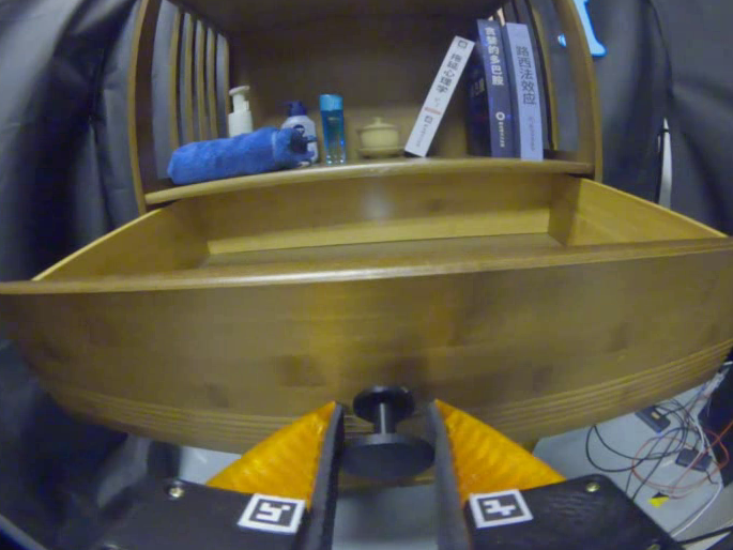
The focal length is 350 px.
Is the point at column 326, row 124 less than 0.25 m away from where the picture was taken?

nope

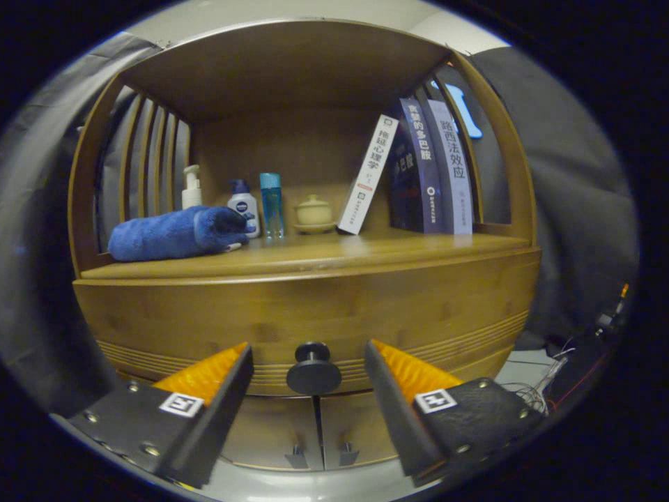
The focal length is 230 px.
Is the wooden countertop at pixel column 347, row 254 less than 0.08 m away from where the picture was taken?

nope

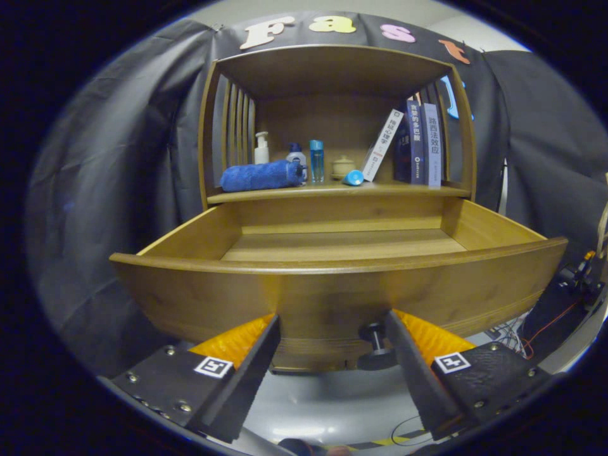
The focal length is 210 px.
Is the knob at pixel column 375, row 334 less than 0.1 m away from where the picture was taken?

nope

